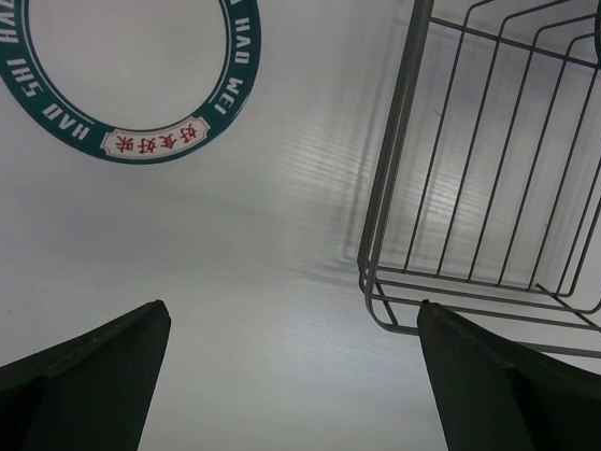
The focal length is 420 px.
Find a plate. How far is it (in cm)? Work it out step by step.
Location: (136, 81)
Edge pixels: (4, 81), (254, 81)
Size in pixels = 254 - 4 = 250 px
Physical size ≈ 17.0 cm
Depth = focal length · physical size / size in pixels = 420 · 17.0 / 250 = 28.6 cm
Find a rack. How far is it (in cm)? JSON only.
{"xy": [508, 212], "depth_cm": 37.4}
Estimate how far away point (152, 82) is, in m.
0.305
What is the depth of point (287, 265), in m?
0.355
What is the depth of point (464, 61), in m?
0.337
